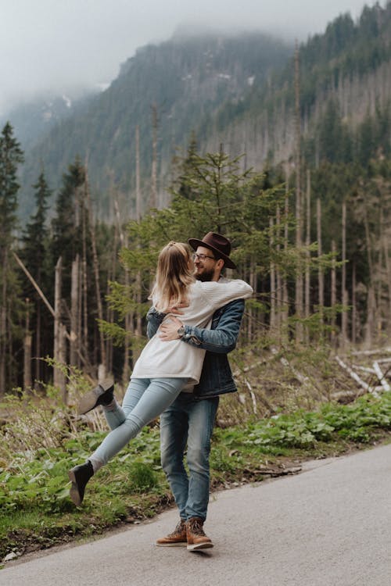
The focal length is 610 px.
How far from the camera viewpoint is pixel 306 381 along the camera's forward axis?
12.0 metres

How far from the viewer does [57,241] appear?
44094 mm

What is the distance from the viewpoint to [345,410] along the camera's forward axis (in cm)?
984

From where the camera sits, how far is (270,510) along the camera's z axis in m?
5.23

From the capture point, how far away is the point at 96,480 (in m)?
6.21

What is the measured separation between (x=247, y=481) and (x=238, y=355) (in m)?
3.54

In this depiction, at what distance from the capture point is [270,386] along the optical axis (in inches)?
482

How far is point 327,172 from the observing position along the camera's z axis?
256ft

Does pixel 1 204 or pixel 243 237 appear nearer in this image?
pixel 243 237

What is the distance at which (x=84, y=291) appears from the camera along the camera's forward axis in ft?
119

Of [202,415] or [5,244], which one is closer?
[202,415]

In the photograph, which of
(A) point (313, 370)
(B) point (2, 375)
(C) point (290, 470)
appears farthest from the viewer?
(B) point (2, 375)

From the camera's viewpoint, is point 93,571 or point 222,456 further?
point 222,456

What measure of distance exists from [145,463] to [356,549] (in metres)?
2.98

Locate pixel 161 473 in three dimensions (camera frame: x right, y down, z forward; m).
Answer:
(-0.37, 1.95, 6.58)

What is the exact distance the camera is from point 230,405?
10.5m

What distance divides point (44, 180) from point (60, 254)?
28.5 feet

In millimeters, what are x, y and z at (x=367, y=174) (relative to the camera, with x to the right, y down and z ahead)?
(22200, -15322, 78625)

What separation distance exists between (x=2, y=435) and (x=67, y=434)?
92 cm

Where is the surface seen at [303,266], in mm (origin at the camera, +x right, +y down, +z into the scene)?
(1951, -475, 11031)

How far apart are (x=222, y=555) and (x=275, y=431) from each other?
4.55m

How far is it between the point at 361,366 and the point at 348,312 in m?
29.2

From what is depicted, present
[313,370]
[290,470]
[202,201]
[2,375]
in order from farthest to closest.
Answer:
[2,375] > [313,370] > [202,201] > [290,470]
